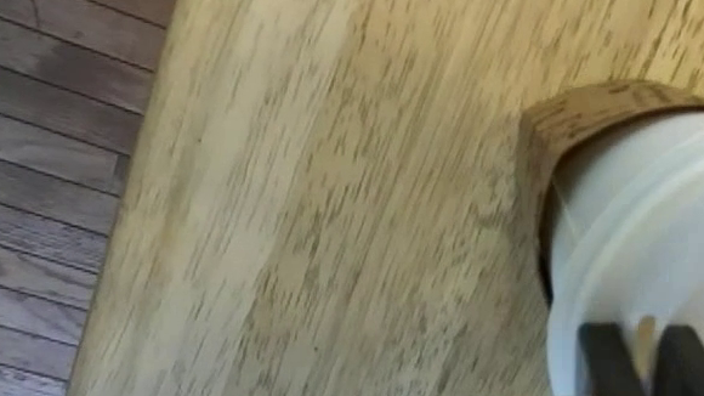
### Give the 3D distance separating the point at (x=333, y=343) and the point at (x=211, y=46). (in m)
0.096m

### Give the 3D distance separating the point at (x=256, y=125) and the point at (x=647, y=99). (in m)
0.109m

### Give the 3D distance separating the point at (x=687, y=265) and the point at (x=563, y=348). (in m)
0.030m

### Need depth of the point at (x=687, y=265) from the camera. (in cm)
14.5cm

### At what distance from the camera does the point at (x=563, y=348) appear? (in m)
0.164m

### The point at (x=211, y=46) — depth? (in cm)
25.7cm

